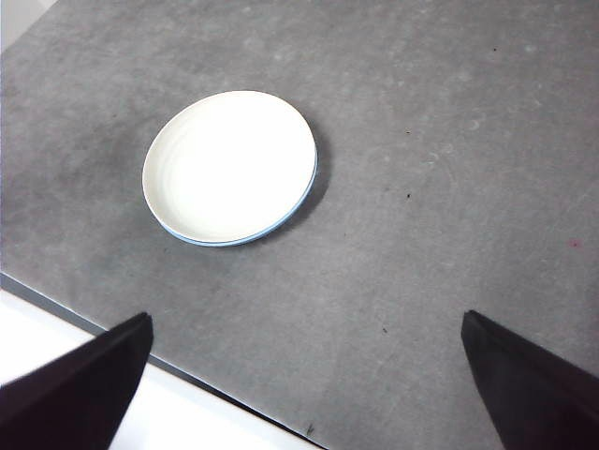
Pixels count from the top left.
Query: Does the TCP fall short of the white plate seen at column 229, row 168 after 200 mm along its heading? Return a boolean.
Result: true
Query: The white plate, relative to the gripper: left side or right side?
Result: left
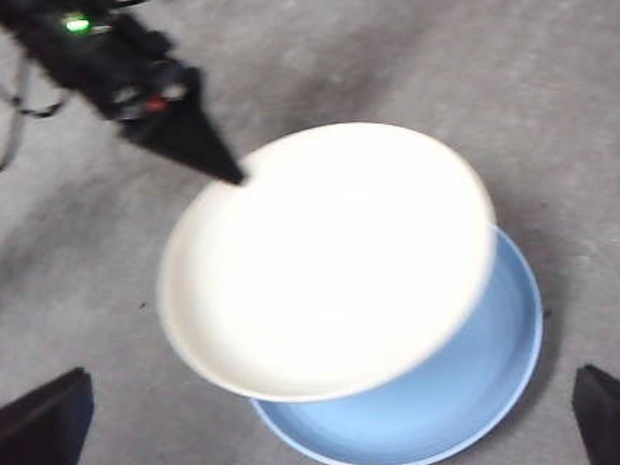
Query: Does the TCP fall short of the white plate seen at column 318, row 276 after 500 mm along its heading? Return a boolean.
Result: false
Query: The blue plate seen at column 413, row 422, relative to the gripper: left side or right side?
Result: right
